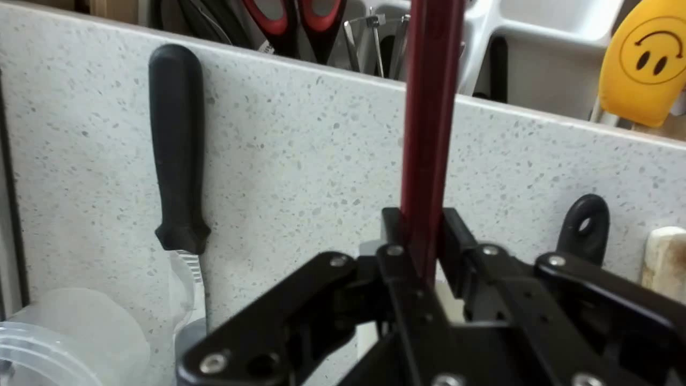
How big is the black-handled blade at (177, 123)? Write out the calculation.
Actual size ~ 13.0 cm
Opposite edges: (174, 45), (183, 250)
Size in pixels = sqrt((183 - 174)**2 + (250 - 45)**2) = 205 px
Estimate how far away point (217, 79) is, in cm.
23.5
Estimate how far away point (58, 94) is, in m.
0.24
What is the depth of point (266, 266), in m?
0.28
